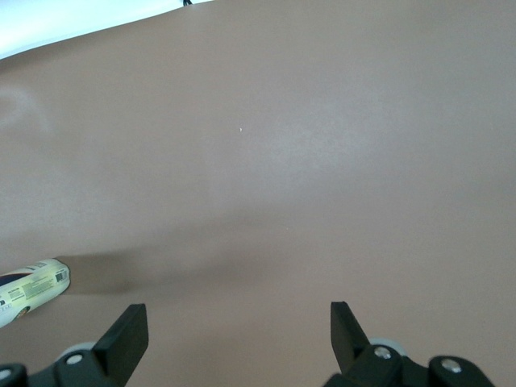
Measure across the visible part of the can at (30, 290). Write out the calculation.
True size ≈ 6.8 cm
Edge pixels: (19, 269), (39, 305)
Size in the image = sqrt((39 - 19)^2 + (305 - 269)^2) = 41 px
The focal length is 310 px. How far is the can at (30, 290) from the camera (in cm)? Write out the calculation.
Distance from the camera = focal length * true size / size in the image = 310 * 6.8 / 41 = 51.4 cm
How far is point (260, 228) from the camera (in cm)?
57.7
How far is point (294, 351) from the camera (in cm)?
58.7
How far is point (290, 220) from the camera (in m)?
0.574
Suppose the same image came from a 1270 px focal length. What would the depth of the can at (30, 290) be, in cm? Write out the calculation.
Distance from the camera = focal length * true size / size in the image = 1270 * 6.8 / 41 = 210.6 cm
